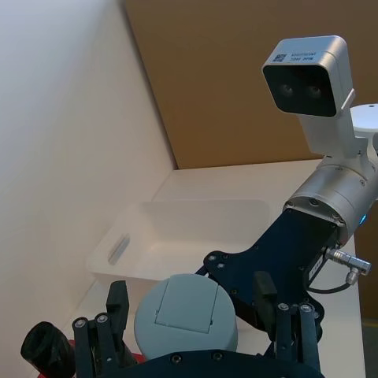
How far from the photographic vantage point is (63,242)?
589 millimetres

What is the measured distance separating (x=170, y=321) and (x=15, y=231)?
17.23 inches

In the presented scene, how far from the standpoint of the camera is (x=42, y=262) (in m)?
0.544

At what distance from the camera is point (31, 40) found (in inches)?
20.76

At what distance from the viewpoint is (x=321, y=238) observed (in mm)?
237

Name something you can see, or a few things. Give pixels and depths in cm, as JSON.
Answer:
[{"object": "lid", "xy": [186, 316], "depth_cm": 15.9}]

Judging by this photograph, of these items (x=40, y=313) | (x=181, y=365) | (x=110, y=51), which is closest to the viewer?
(x=181, y=365)

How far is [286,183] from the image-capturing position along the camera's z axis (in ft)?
2.549

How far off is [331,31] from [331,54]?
0.568m

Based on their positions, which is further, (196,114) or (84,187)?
(196,114)

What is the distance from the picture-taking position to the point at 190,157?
0.957 meters

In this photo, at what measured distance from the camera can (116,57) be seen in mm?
747

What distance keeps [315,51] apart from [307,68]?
11mm

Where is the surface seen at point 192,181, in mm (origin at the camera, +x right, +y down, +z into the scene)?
(10, -22, 917)

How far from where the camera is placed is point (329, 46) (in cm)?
18.5

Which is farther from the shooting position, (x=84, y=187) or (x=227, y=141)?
(x=227, y=141)

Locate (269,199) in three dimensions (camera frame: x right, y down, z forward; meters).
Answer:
(0.190, 0.025, 0.744)

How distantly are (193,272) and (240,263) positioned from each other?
0.393 metres
